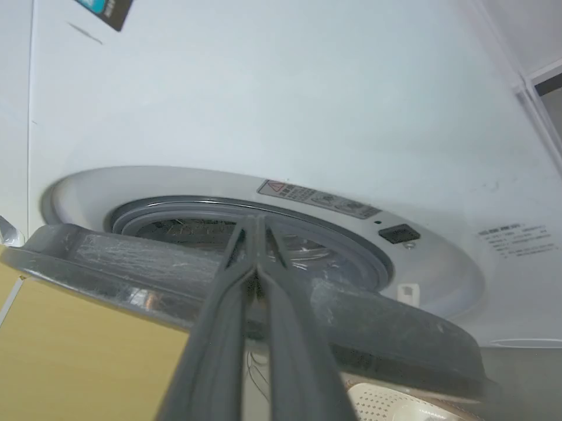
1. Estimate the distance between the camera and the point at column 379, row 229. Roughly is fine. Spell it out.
Twenty-four centimetres.
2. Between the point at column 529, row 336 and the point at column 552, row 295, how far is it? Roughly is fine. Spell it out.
Fifteen centimetres.
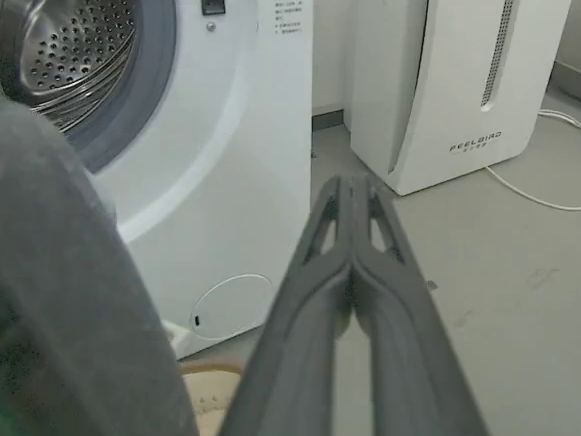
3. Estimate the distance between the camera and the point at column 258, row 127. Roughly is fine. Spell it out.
Fifty-three centimetres.
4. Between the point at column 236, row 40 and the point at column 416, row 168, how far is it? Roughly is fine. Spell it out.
Fifty-seven centimetres.
